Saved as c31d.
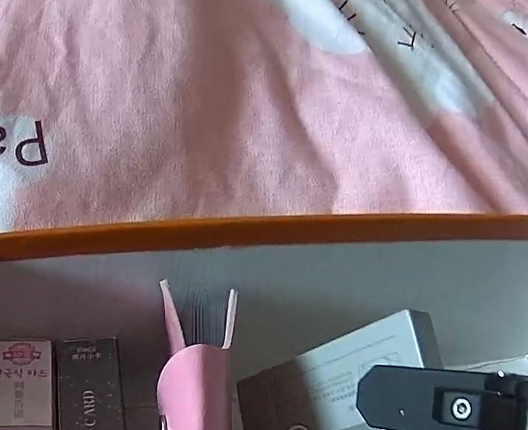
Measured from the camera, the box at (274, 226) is 18.9 centimetres away.
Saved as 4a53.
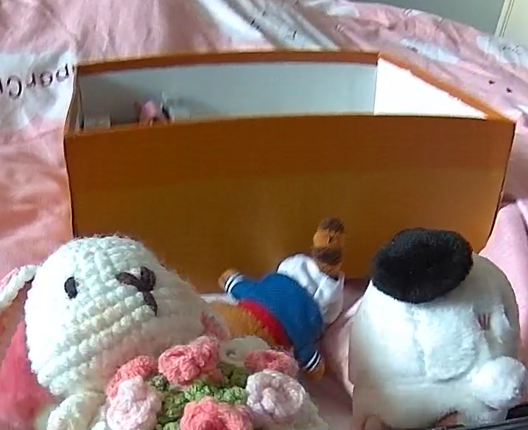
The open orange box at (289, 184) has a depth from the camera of 33.8 centimetres.
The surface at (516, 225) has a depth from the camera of 38.0 centimetres.
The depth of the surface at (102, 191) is 30.8 centimetres.
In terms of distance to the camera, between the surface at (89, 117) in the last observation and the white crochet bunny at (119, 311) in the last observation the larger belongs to the surface at (89, 117) in the last observation.
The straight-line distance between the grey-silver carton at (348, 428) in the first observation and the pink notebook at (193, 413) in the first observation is 5.5 centimetres.
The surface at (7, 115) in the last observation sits 52.9 centimetres from the camera.
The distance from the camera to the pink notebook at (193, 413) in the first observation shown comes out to 13.7 centimetres.
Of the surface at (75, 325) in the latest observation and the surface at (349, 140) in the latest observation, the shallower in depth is the surface at (75, 325) in the latest observation.
